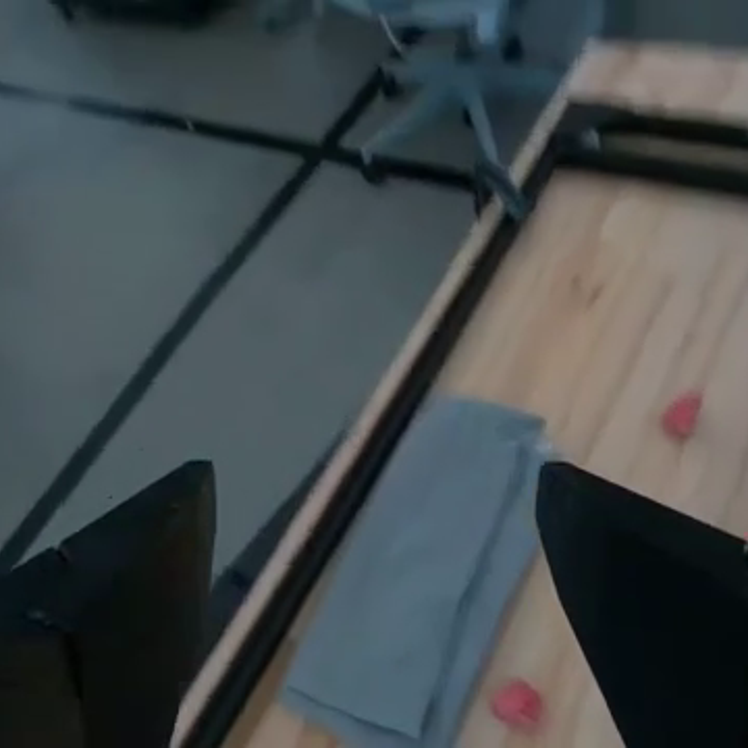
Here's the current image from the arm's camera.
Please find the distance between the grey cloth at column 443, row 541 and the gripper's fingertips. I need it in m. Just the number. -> 0.380
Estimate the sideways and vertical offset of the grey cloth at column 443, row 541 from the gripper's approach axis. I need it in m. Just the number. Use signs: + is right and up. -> (0.077, -0.211)
